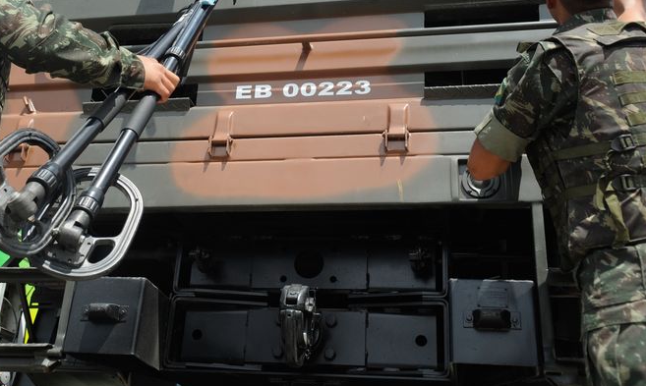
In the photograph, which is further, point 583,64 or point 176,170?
point 176,170

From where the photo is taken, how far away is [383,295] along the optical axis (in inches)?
112

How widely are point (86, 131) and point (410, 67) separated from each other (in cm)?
111

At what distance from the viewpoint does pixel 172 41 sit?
8.72 feet

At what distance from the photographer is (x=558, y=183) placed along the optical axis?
2.34 m

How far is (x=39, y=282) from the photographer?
2.64 m

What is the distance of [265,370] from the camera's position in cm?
274

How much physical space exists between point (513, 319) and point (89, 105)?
1.60m

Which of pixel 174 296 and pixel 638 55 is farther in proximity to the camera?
pixel 174 296

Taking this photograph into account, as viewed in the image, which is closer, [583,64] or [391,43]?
[583,64]

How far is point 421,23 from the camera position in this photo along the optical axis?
115 inches

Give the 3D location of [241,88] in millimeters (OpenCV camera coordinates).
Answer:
(-280, -357, 2951)

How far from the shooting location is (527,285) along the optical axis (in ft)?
8.22

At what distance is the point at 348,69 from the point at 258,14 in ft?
1.36

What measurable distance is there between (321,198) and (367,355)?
0.51 m

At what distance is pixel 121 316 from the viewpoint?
262 cm

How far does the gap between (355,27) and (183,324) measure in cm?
116

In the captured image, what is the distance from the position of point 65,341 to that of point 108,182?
2.23 ft

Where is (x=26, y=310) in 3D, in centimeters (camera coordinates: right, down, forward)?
(-107, 43, 309)

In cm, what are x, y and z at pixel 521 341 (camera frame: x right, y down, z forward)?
(54, 40, 244)

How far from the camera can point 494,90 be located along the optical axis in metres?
2.73
